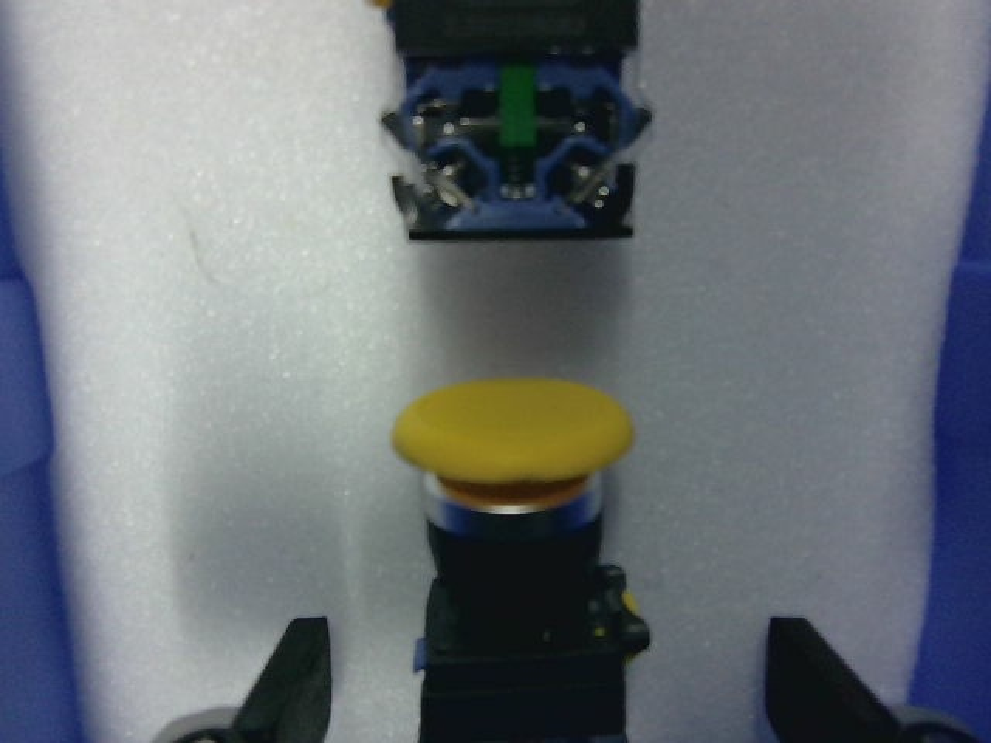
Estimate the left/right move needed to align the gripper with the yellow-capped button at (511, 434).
Around 1.0 cm left.
